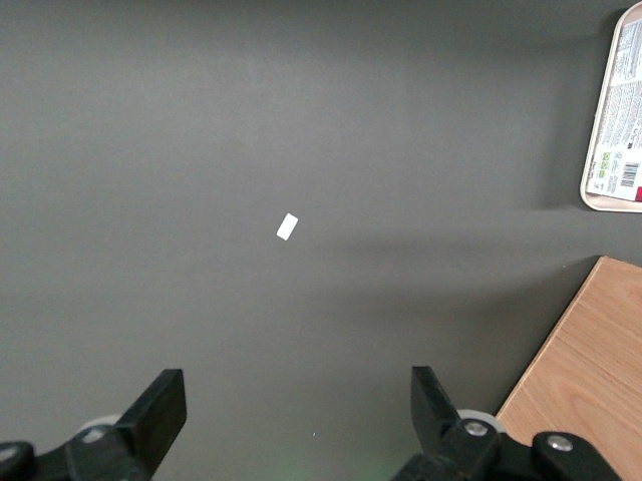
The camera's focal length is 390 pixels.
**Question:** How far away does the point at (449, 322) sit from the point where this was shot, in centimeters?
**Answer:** About 60.8 centimeters.

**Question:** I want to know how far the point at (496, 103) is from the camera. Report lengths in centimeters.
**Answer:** About 51.6 centimeters.

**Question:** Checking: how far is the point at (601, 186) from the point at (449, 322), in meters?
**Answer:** About 0.278 meters.

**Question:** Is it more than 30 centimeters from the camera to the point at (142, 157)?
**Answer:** Yes.

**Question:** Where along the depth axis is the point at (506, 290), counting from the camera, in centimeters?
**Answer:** About 59.1 centimeters.

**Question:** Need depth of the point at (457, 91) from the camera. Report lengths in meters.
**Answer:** About 0.514 meters.

